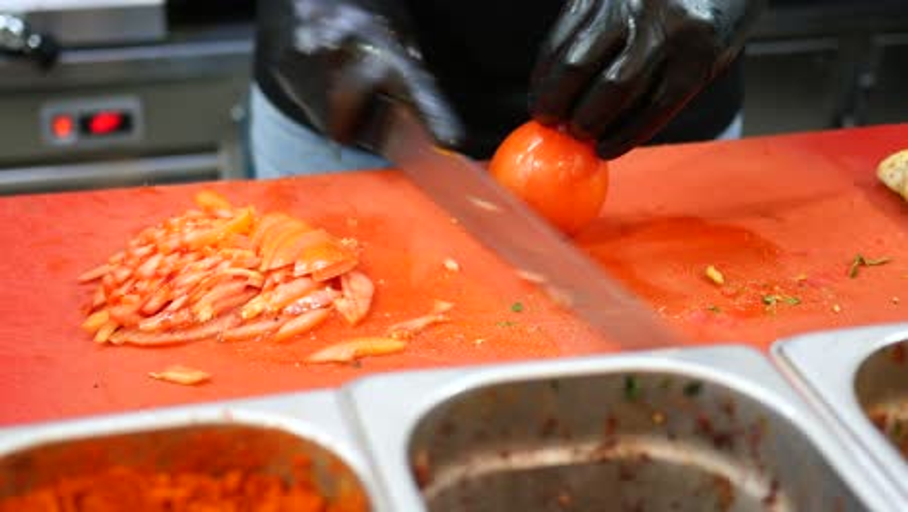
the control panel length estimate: 8 cm.
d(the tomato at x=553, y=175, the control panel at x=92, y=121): 59 cm.
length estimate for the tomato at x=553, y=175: 7 cm.
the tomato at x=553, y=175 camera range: 120 cm.
